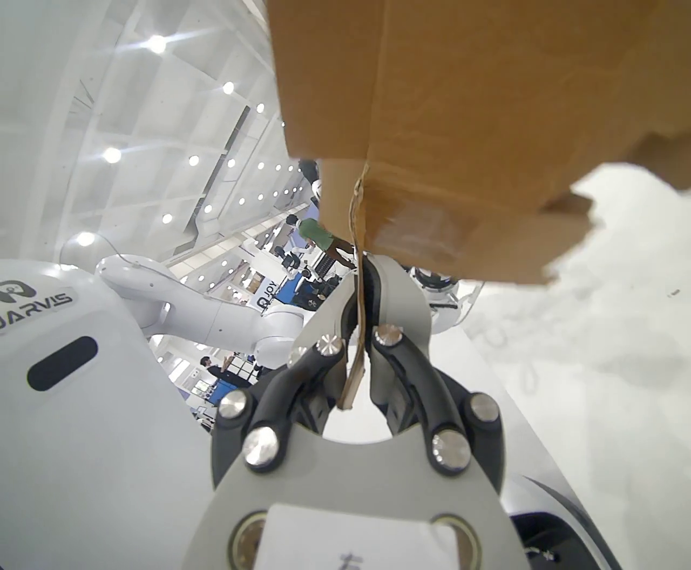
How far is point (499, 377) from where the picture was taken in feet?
1.217

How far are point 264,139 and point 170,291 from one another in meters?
7.233

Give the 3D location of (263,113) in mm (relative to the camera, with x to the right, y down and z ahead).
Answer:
(-2097, -3650, 5858)

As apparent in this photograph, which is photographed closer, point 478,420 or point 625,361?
point 478,420

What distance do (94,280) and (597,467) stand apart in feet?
1.877

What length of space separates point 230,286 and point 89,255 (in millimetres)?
2748

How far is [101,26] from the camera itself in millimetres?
2606

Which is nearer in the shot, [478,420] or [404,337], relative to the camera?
[478,420]

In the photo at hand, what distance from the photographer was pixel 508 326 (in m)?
0.407

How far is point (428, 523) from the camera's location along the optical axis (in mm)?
46

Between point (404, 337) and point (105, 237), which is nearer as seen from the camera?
point (404, 337)

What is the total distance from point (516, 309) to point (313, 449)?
0.445 meters

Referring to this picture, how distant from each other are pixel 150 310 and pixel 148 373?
6.52 inches

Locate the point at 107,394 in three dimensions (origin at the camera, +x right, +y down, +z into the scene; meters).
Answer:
(-0.242, 0.120, 0.232)

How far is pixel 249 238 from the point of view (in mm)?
6607

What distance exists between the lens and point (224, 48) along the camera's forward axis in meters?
4.256

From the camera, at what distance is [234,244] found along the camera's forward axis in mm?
6530

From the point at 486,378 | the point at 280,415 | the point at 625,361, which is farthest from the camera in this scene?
the point at 486,378

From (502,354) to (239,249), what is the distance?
6.932m

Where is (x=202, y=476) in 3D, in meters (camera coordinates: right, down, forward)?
(-0.171, 0.229, 0.272)

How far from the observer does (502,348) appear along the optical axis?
0.393 m

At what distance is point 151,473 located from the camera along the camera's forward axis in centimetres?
23.5

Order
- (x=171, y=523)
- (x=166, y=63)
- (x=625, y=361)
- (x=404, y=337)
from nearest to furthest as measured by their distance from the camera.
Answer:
(x=404, y=337) → (x=171, y=523) → (x=625, y=361) → (x=166, y=63)
